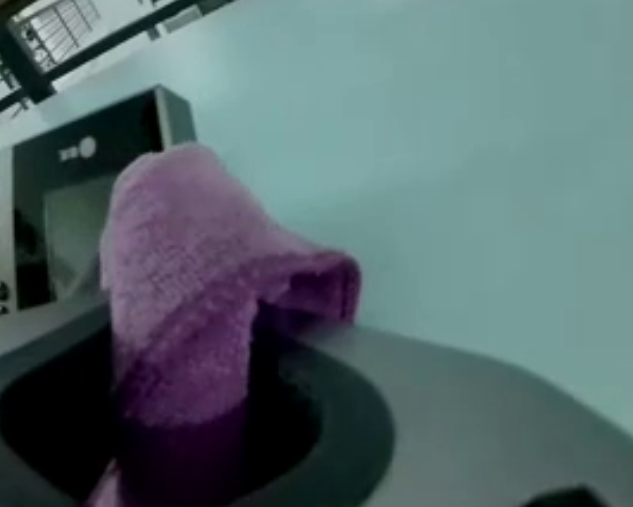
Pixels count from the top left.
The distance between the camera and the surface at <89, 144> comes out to 12 centimetres.
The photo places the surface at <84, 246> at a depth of 13 centimetres.
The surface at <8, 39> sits 46 centimetres from the camera.
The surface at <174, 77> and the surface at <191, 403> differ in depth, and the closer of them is the surface at <191, 403>.
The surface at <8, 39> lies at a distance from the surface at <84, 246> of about 74 centimetres.
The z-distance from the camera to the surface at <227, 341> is 9 centimetres.
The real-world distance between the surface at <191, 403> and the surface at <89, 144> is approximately 10 centimetres.
